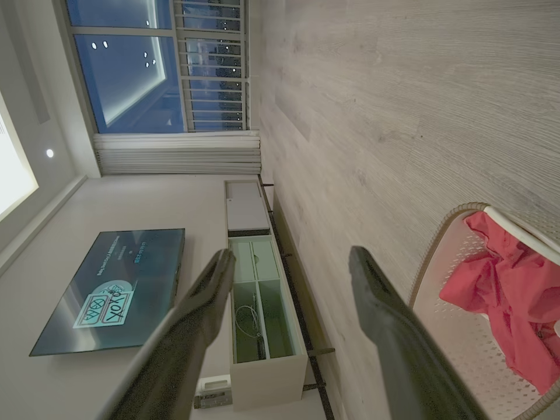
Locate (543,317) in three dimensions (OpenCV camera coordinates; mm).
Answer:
(309, 126, 324)

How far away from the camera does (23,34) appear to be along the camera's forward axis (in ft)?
10.72

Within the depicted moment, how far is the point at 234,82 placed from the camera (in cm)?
401.2

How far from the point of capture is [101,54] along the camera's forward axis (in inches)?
146.03

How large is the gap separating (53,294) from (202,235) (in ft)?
3.80

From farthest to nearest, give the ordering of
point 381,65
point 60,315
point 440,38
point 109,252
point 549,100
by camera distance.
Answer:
point 109,252 > point 60,315 > point 381,65 > point 440,38 > point 549,100

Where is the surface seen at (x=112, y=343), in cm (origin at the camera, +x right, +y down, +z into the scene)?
(-93.1, 74.5, 163.2)

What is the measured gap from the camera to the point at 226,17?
369.4 centimetres

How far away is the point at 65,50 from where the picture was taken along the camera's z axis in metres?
3.41

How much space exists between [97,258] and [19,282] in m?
0.58

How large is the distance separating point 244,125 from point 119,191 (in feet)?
6.08

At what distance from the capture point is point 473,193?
1.847 ft

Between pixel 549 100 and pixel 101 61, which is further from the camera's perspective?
pixel 101 61

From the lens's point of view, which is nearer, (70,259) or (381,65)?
(381,65)

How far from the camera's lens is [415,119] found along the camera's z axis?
0.73 m

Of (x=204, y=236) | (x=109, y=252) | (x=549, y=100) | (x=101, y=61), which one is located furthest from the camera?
(x=101, y=61)

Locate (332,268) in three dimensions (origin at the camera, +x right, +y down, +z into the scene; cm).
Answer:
(25.9, 29.2, 143.2)

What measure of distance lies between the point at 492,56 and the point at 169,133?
422.2 cm

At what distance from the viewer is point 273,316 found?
1.90 m

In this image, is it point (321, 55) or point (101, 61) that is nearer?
point (321, 55)

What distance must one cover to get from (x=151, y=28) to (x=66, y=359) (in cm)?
378.4

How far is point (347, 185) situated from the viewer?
1189 millimetres

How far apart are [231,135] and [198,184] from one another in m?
0.81
